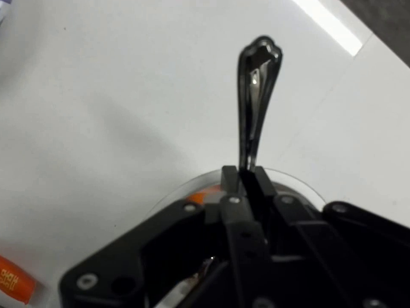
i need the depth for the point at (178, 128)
About 23.9 cm
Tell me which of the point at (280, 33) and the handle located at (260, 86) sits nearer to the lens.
The handle located at (260, 86)
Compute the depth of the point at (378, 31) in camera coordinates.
About 120.9 cm
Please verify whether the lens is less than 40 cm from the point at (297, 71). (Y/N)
Y
